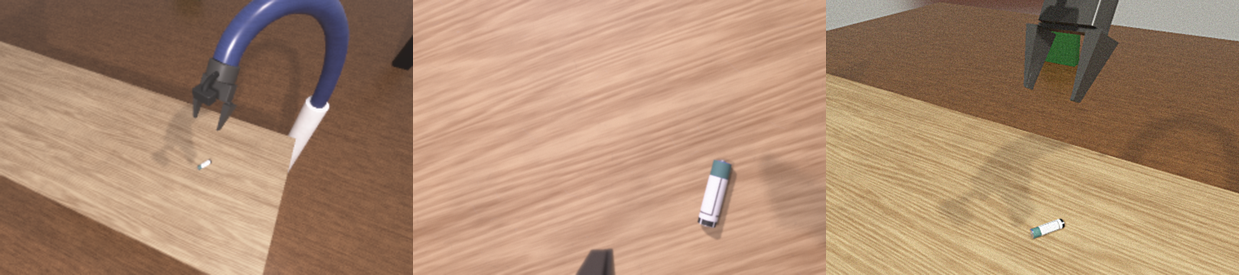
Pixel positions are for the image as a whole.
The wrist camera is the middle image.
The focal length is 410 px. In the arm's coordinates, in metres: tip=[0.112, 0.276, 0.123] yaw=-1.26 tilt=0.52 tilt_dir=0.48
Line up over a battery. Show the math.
Battery: at (714, 193)
Where the gripper would land: (714, 193)
Offset right in the image ~ -0.001 m
Offset up in the image ~ 0.001 m
Image right, in the arm's axes = (cos(yaw), sin(yaw)) = (cos(-1.26), sin(-1.26)) = (0.306, -0.952)
Image up, in the arm's axes = (-sin(yaw), cos(yaw)) = (0.952, 0.306)
Move = offset right * image right + offset up * image up = -0.001 * (0.306, -0.952) + 0.001 * (0.952, 0.306) = (0.001, 0.001) m
Goal = tip + move = (0.112, 0.276) + (0.001, 0.001) = (0.113, 0.277) m
Distance to move = sqrt(0.001**2 + 0.001**2) = 0.001 m
Already lined up (within 0.02 m)? 0.001 < 0.02, so yes
